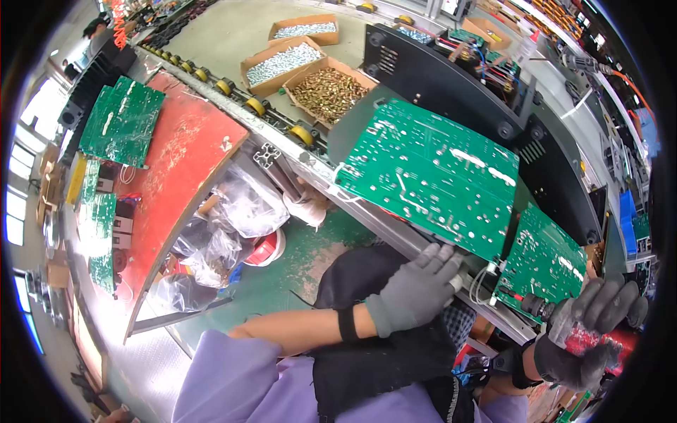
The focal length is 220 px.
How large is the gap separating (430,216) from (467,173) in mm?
82

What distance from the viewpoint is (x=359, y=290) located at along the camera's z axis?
15.03 inches

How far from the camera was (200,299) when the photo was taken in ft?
2.122

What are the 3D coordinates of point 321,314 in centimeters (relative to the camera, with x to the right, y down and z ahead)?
(-1.9, 14.7, 26.6)

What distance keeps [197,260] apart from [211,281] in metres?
0.080

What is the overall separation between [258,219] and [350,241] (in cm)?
57.5

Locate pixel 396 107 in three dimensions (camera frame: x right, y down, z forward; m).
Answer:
(0.091, -0.146, 0.288)

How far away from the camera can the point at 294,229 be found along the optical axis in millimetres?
1092

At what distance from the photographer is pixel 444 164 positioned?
0.247 metres

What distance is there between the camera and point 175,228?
1.120 ft

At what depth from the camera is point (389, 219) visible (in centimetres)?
30.2

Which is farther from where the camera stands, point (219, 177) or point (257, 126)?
point (219, 177)

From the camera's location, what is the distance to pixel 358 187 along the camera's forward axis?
10.09 inches

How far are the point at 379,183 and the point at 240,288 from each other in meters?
1.094

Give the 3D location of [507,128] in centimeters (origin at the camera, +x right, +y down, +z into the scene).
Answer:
(24.0, -10.8, 21.7)

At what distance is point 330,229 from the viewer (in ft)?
3.531

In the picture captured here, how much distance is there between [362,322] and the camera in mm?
254

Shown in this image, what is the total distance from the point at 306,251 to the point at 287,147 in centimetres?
80.1

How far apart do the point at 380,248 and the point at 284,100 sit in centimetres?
41.2
